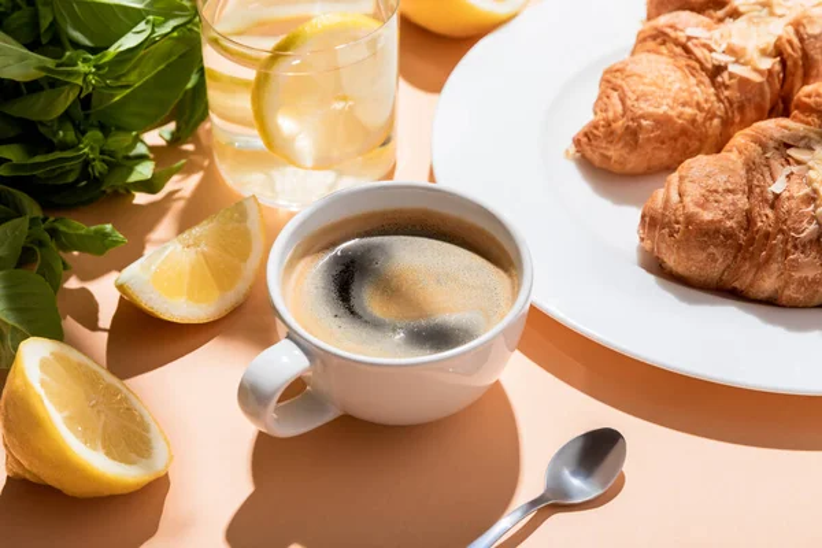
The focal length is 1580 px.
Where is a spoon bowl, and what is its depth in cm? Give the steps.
Position in the image: (585, 466)
Edge pixels: (548, 496), (624, 437)
Size in the image = √((624 - 548)² + (496 - 437)²) = 96 px
Physical size ≈ 3.2 cm
Depth = focal length · physical size / size in the image = 1580 · 3.2 / 96 = 52.7 cm
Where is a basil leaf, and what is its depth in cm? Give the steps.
Position in the image: (147, 96)
Edge pixels: (93, 119), (200, 62)
Size in the image = √((200 - 93)² + (119 - 62)²) = 121 px
Physical size ≈ 5.0 cm
Depth = focal length · physical size / size in the image = 1580 · 5.0 / 121 = 65.3 cm
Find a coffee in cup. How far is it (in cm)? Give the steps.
Position in the image: (400, 282)
Edge pixels: (282, 285), (518, 277)
Size in the image = √((518 - 282)² + (285 - 277)²) = 236 px
Physical size ≈ 8.1 cm
Depth = focal length · physical size / size in the image = 1580 · 8.1 / 236 = 54.2 cm
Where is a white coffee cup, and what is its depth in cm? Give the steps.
Position in the image: (377, 374)
Edge pixels: (254, 424), (514, 232)
Size in the image = √((514 - 254)² + (424 - 232)²) = 323 px
Physical size ≈ 10.6 cm
Depth = focal length · physical size / size in the image = 1580 · 10.6 / 323 = 51.9 cm
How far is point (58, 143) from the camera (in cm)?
62.8
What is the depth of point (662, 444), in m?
0.549
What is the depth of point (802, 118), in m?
0.620
